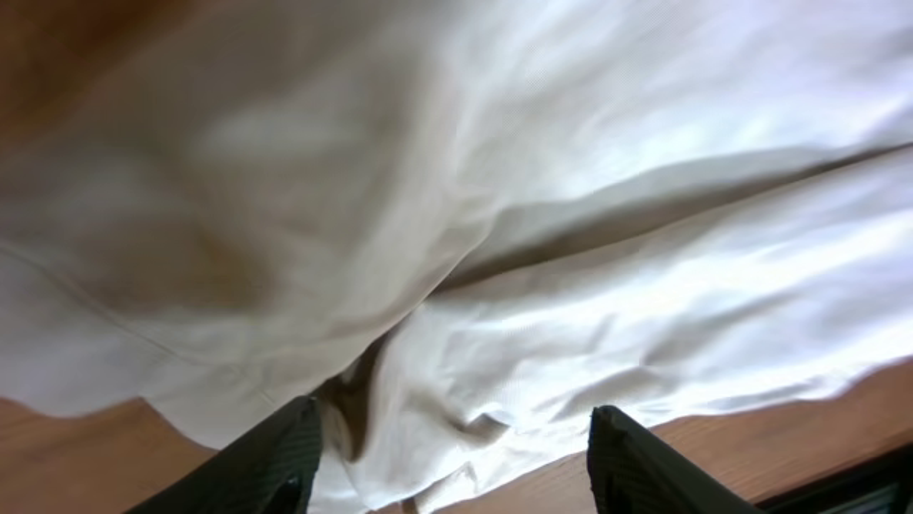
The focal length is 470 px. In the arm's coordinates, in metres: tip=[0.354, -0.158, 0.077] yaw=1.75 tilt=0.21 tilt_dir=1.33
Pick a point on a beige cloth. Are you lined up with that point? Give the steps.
Beige cloth: at (340, 156)
Going straight down, the gripper lands at: (415, 252)
Gap right in the picture ≈ -0.020 m
Gap up in the picture ≈ 0.033 m
Picture right, in the arm's axes = (cos(yaw), sin(yaw)) = (cos(1.75), sin(1.75)) = (-0.178, 0.984)
Picture up, in the arm's axes = (-sin(yaw), cos(yaw)) = (-0.984, -0.178)
Move = gap right * picture right + gap up * picture up = -0.020 * (-0.178, 0.984) + 0.033 * (-0.984, -0.178) = (-0.029, -0.026) m
New position = tip + move = (0.354, -0.158) + (-0.029, -0.026) = (0.325, -0.184) m
Distance to move = sqrt((-0.029)^2 + (-0.026)^2) = 0.039 m
Lined up (within 0.02 m)? 0.039 >= 0.02, so no
